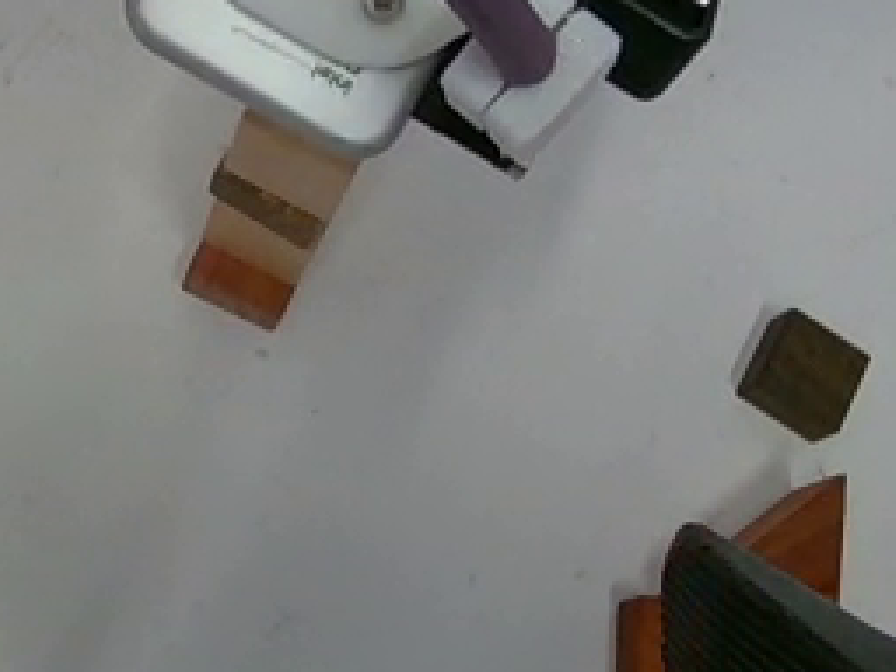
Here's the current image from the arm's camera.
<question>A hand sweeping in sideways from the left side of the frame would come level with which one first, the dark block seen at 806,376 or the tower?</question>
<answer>the tower</answer>
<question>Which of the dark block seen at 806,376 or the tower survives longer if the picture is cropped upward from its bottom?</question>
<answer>the tower</answer>
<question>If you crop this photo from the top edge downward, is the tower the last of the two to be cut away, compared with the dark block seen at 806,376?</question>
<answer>no</answer>
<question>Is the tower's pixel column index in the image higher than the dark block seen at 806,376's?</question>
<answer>no</answer>
